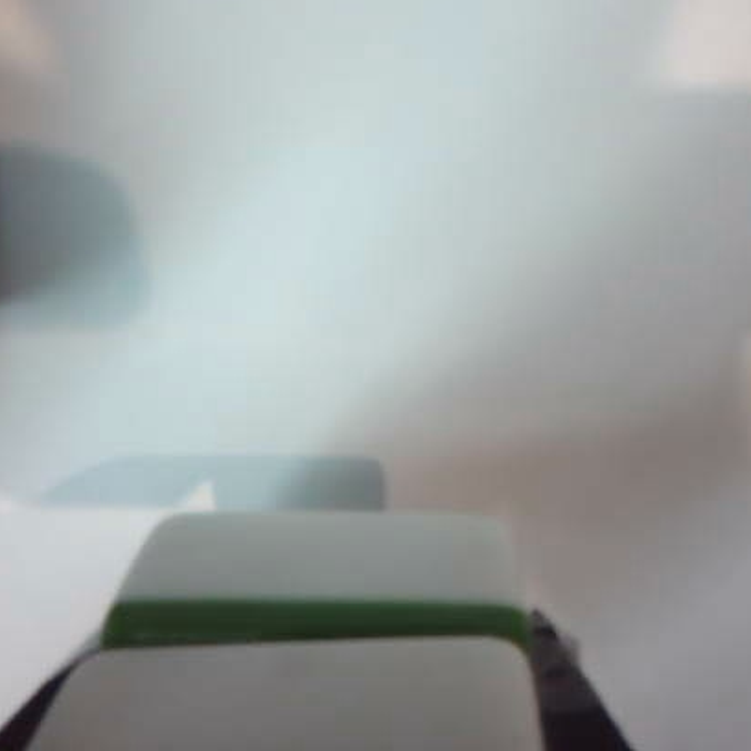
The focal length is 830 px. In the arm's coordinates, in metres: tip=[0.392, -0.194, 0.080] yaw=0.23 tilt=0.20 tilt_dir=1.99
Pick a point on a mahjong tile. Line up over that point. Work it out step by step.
Mahjong tile: pixel (311, 669)
Where the gripper would land: (362, 468)
Gap right in the picture ≈ 0.002 m
Gap up in the picture ≈ 0.011 m (as if seen from straight overhead; perspective puts the point's pixel below the landing spot)
Picture right, in the arm's axes = (cos(yaw), sin(yaw)) = (cos(0.23), sin(0.23)) = (0.974, 0.228)
Picture up, in the arm's axes = (-sin(yaw), cos(yaw)) = (-0.228, 0.974)
Move = gap right × picture right + gap up × picture up = 0.002 × (0.974, 0.228) + 0.011 × (-0.228, 0.974) = (-0.001, 0.011) m
Target = tip + move = (0.392, -0.194) + (-0.001, 0.011) = (0.391, -0.183) m
Length of the move = √((-0.001)² + 0.011²) = 0.011 m
Lined up before the move (within 0.02 m)? 0.011 < 0.02, so yes
